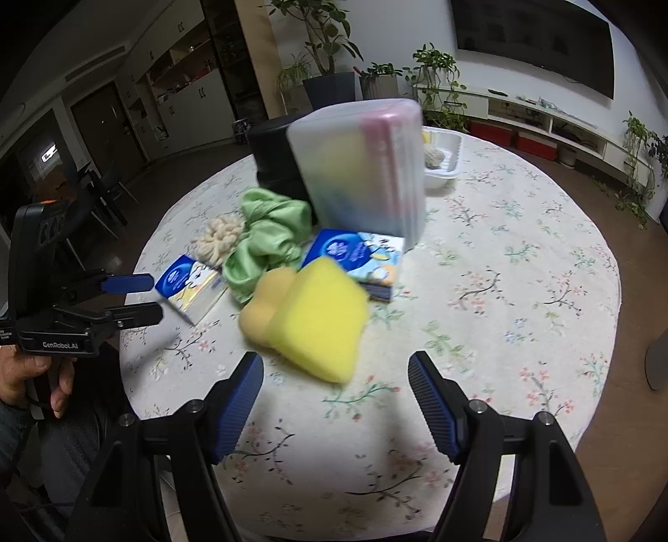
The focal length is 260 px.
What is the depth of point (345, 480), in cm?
11.7
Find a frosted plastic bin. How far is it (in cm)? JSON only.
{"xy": [358, 153], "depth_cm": 16.6}
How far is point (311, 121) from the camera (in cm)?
16.7
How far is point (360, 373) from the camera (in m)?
0.161
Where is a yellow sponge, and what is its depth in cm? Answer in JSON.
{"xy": [316, 326], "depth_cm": 13.9}
